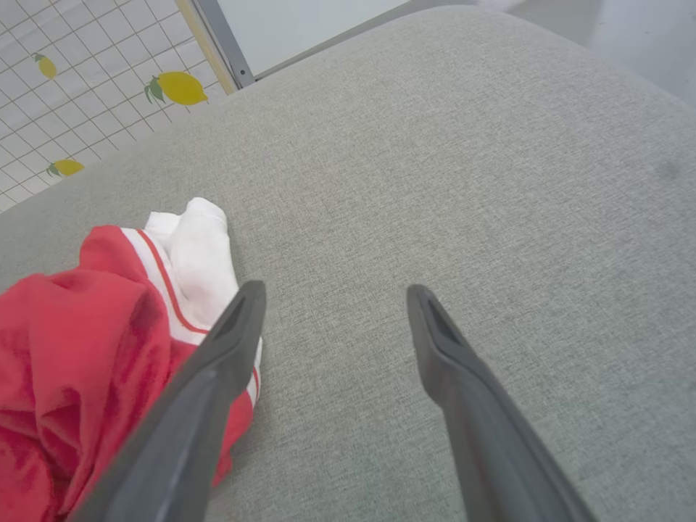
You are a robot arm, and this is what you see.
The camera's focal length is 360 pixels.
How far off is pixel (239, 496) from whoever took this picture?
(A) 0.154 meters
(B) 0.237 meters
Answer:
A
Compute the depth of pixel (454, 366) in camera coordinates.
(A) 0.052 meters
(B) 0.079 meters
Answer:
B
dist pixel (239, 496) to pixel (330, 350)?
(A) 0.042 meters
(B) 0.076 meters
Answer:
B
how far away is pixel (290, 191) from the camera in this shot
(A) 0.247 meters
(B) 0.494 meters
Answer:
A
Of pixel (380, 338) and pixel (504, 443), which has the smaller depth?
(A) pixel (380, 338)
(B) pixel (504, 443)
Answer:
B
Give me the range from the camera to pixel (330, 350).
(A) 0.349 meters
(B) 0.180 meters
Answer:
B
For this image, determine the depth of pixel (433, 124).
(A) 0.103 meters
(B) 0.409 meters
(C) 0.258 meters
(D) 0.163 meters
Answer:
C
